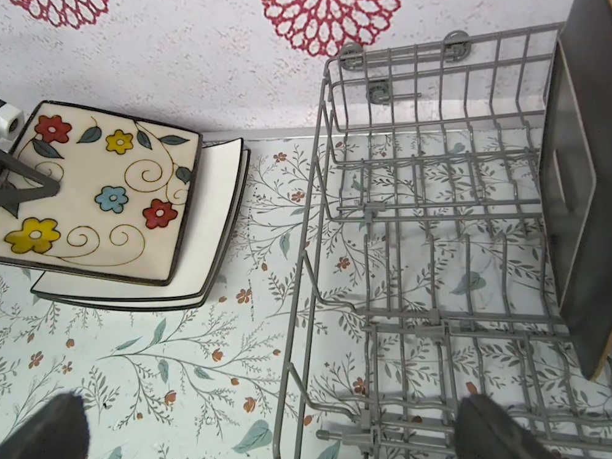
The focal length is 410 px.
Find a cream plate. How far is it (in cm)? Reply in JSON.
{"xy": [107, 230], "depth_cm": 45.3}
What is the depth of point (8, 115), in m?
0.482
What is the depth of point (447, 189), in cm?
45.0
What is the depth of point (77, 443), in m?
0.091
